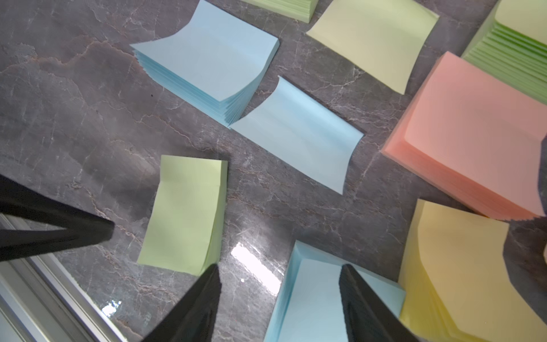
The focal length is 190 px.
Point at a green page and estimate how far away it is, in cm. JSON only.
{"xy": [181, 245], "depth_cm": 14.6}
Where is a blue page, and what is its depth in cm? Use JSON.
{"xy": [291, 126], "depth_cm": 15.2}
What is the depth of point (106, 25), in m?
0.19
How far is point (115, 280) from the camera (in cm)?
16.7
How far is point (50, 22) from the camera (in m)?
0.20
